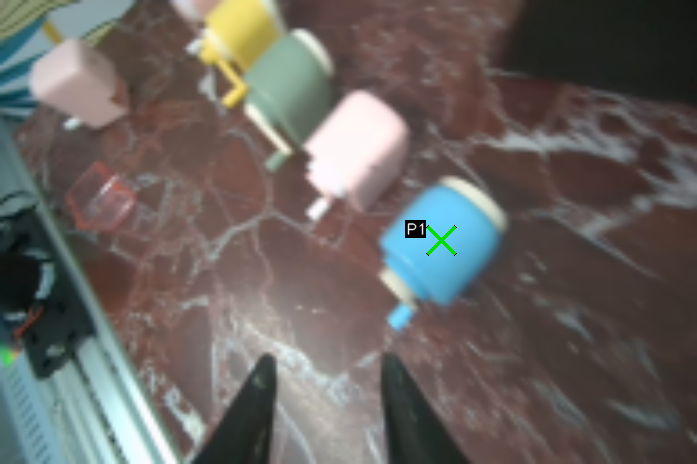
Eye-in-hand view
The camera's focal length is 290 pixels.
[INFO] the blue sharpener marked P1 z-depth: 173 millimeters
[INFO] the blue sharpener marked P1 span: 82 millimeters
